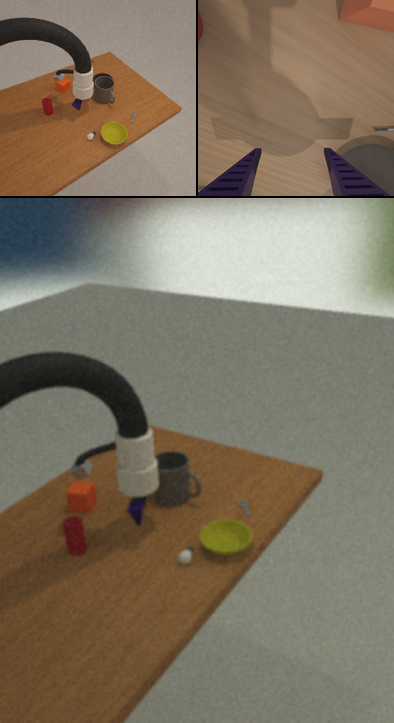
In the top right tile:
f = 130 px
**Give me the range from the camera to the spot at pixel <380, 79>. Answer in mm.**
approximately 117 mm

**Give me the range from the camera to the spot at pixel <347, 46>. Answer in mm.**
approximately 105 mm

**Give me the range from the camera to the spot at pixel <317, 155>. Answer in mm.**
approximately 154 mm

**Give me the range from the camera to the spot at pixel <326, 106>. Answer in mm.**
approximately 127 mm

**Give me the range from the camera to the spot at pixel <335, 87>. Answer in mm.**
approximately 119 mm

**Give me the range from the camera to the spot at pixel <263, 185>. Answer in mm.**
approximately 175 mm

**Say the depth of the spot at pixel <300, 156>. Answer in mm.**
approximately 154 mm

